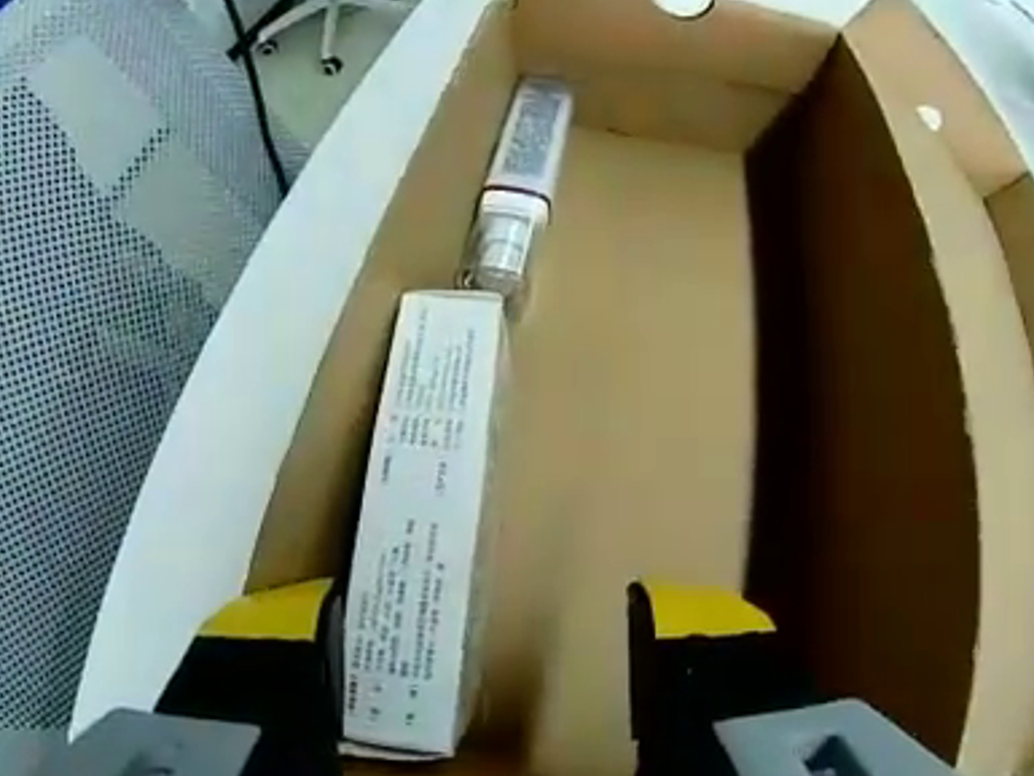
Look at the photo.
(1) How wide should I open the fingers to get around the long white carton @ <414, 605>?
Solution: Somewhere near 3.0 centimeters.
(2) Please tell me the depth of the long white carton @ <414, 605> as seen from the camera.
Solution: 11.4 centimeters.
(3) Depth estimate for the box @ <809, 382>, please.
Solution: I'd estimate 19.2 centimeters.
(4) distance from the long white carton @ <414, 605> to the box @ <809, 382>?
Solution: I get 16.6 centimeters.
